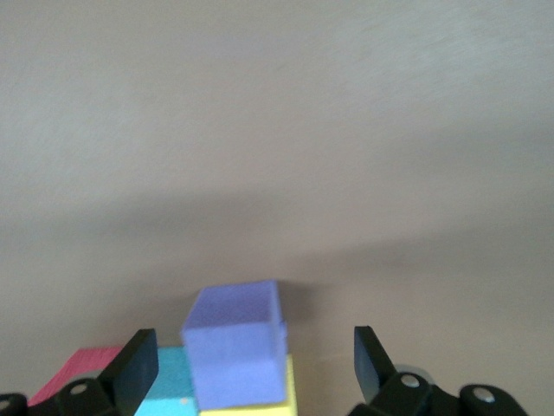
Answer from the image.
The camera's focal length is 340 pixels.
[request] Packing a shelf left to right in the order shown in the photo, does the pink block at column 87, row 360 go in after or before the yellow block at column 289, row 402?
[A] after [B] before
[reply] B
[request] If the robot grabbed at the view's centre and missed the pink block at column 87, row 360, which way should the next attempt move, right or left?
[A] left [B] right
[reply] A
